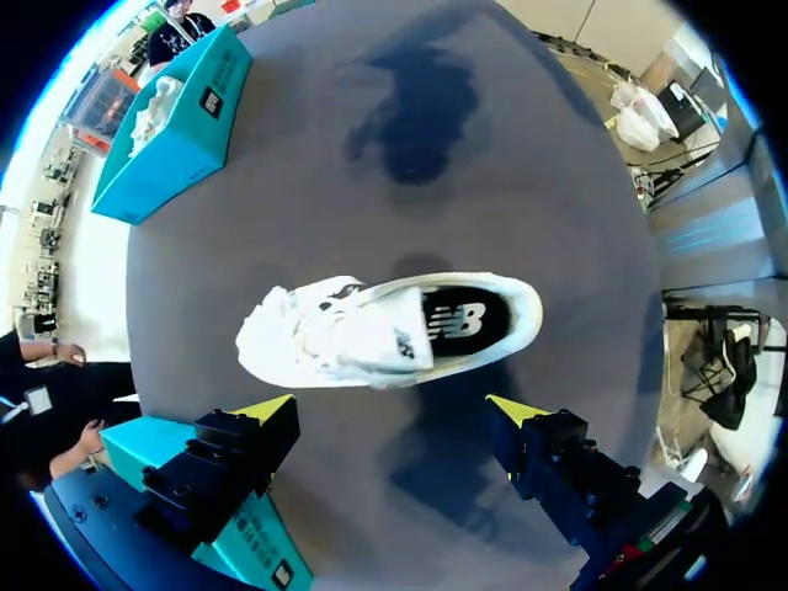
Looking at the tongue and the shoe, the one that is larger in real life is the shoe.
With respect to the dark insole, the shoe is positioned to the left in the frame.
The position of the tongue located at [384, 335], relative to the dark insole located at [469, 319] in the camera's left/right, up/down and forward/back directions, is 7.4 cm to the left, 0.8 cm down and 4.5 cm back.
